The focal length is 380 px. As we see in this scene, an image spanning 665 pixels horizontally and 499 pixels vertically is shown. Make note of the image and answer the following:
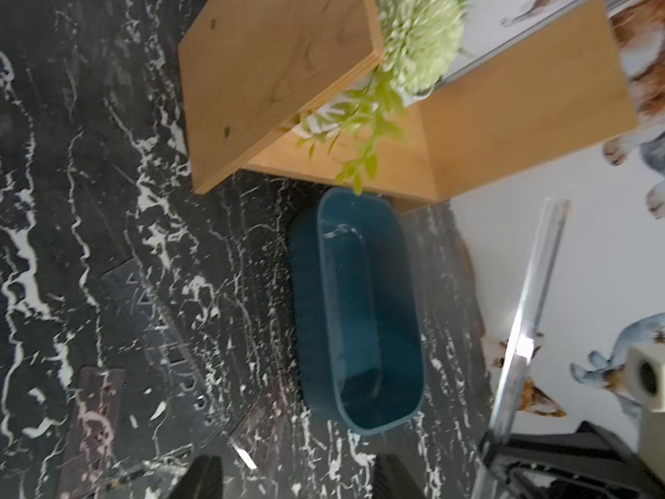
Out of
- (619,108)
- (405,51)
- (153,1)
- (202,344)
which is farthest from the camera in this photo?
(619,108)

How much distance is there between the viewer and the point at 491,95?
0.52 m

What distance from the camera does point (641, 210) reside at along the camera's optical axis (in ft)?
2.08

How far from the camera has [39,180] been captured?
264mm

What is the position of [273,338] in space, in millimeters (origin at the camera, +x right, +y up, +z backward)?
(-63, -88, -389)

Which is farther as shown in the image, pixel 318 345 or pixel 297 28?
pixel 318 345

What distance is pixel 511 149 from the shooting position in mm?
503

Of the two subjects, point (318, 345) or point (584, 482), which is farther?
point (318, 345)

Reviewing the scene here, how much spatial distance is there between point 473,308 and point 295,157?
52.9 cm

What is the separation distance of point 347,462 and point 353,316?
0.521 feet

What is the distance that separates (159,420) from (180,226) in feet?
0.52

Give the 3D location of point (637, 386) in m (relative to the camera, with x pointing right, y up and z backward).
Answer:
(0.212, -0.091, -0.280)

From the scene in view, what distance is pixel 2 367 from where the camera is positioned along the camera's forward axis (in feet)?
0.74

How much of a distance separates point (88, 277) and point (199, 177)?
12.9 centimetres

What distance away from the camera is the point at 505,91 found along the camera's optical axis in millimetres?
507

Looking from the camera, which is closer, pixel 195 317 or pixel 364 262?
pixel 195 317

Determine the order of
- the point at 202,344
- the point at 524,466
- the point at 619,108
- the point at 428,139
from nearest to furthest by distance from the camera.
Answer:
1. the point at 524,466
2. the point at 202,344
3. the point at 619,108
4. the point at 428,139

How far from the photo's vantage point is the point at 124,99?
326 millimetres

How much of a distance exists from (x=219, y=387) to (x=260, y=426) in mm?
58

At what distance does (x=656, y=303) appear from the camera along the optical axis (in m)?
0.62

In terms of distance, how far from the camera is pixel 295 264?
1.361ft

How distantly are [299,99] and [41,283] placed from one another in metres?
0.22

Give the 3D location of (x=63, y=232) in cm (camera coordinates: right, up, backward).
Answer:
(-20.3, 1.2, -26.7)
